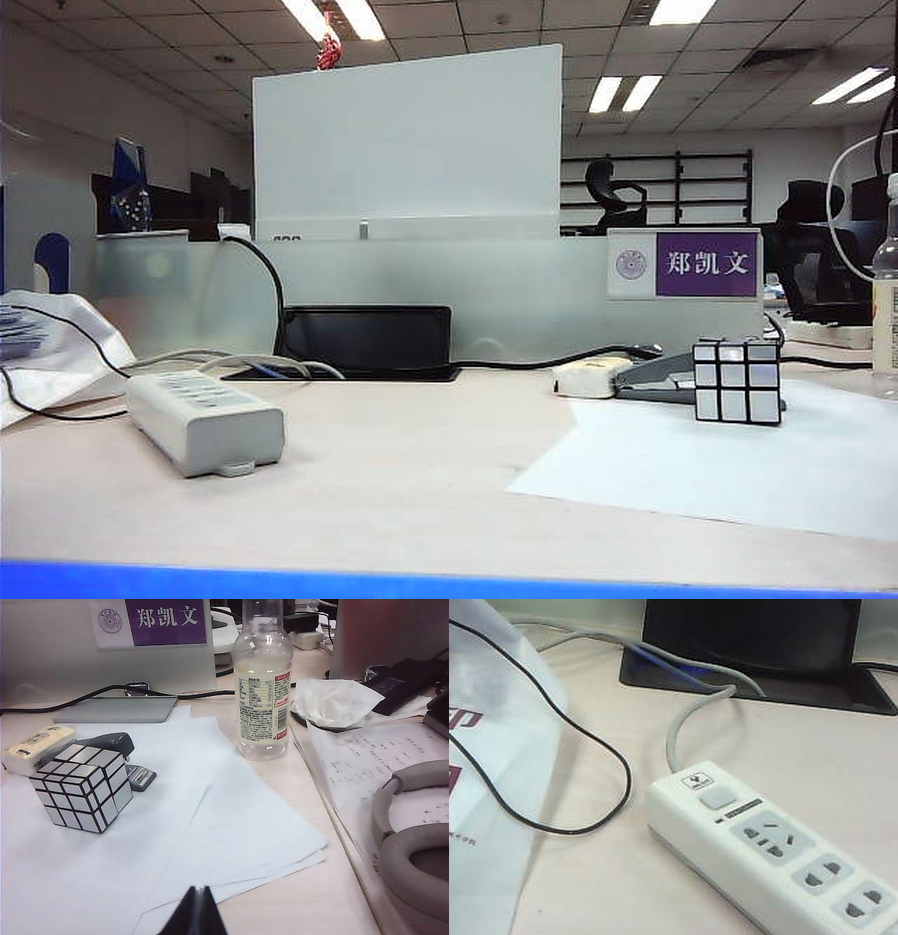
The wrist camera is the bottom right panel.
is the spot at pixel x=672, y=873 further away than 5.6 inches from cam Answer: yes
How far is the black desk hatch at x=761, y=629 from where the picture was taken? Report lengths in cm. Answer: 60.5
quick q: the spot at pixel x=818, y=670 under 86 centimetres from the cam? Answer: yes
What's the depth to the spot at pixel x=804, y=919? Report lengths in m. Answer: 0.274
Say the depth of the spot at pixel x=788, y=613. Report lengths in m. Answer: 0.607
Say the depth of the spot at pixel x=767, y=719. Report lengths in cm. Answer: 50.5
